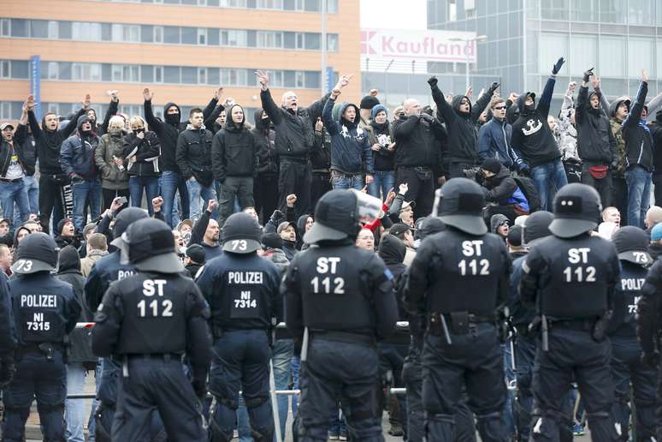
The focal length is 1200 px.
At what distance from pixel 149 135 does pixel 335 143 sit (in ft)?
9.77

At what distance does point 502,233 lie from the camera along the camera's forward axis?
46.4ft

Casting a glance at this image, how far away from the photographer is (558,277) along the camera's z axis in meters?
10.2

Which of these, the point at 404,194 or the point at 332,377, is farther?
the point at 404,194

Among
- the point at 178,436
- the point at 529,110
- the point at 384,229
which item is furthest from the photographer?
the point at 529,110

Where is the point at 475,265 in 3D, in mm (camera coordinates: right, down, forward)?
(1175, 366, 9812)

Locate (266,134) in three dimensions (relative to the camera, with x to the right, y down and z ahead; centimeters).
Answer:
(-99, -133, 1838)

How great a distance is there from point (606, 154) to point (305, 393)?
32.3ft

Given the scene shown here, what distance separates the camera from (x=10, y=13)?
79812 millimetres

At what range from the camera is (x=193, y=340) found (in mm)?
9602

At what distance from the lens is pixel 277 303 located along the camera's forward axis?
11.1 m

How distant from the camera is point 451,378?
9.81 metres

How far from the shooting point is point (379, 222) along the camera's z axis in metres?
13.7

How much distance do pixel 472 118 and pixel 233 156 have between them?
3.69m

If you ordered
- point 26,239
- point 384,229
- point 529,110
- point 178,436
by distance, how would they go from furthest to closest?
point 529,110
point 384,229
point 26,239
point 178,436

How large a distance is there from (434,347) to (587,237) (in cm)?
170

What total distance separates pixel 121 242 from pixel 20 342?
153cm

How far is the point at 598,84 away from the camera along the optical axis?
1817 centimetres

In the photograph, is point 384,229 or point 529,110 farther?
point 529,110

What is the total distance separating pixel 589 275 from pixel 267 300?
2.90m

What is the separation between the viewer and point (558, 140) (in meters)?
19.8

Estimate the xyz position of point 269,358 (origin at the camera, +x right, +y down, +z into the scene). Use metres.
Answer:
(-0.57, 1.27, 11.15)
